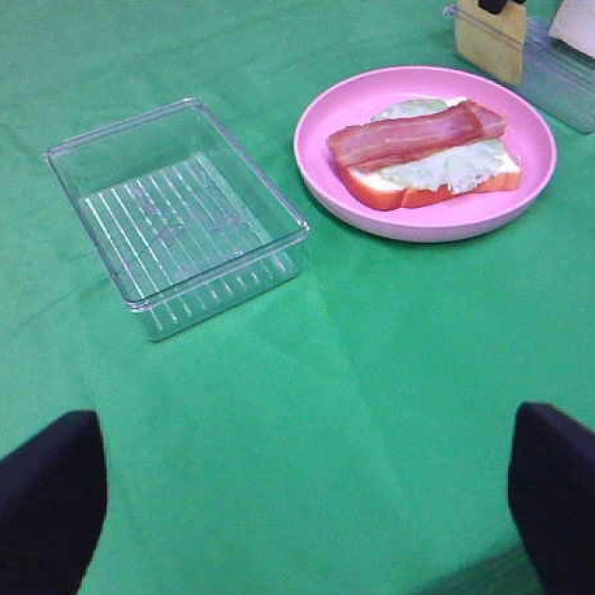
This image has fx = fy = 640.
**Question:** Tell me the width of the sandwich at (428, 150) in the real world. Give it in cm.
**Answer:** about 13.8 cm

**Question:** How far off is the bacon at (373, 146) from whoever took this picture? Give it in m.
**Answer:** about 0.517 m

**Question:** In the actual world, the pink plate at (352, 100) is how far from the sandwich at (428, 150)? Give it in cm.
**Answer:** about 10.5 cm

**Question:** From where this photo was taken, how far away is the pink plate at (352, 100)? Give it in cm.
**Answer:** about 58.4 cm

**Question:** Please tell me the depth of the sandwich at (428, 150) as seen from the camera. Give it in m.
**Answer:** about 0.517 m

